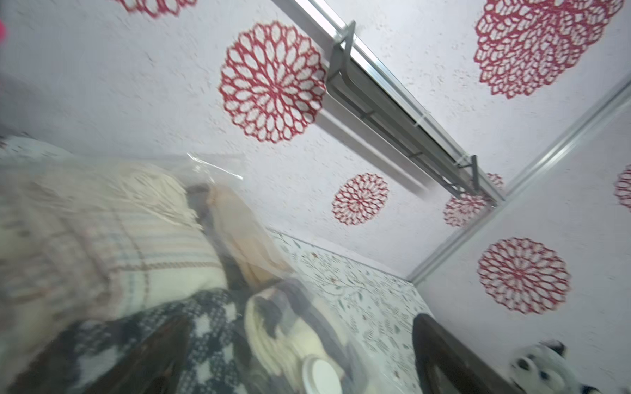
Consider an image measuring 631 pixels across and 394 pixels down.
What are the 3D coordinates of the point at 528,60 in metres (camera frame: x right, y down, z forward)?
(0.502, -0.301, 0.567)

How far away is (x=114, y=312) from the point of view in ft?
0.61

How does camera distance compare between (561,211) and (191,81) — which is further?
(561,211)

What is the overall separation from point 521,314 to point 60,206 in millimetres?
1034

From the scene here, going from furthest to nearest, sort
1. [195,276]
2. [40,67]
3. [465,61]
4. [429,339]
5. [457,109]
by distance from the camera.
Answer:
[457,109] > [465,61] > [40,67] > [195,276] > [429,339]

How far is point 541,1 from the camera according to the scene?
1.652ft

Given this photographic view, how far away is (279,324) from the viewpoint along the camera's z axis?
0.28 metres

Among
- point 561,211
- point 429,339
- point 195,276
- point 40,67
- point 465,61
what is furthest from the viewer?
point 561,211

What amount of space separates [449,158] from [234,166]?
0.49m

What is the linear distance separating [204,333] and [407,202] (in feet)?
2.07

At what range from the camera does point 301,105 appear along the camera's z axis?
481mm

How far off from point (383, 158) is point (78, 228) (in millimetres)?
576

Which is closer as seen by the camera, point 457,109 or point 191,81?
point 191,81

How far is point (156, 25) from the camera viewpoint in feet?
1.11

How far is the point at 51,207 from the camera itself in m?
0.23

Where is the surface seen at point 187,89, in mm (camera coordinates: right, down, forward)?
(-225, -176, 402)

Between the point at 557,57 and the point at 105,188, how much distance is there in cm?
94.2

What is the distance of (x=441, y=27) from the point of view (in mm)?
471

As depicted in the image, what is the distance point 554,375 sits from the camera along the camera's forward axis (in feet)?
1.64

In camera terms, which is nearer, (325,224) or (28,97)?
(28,97)

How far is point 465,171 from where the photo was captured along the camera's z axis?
1.940 ft

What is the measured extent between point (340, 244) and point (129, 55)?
625mm

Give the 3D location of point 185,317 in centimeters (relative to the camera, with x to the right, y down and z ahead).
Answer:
(-12.4, 10.8, 22.5)
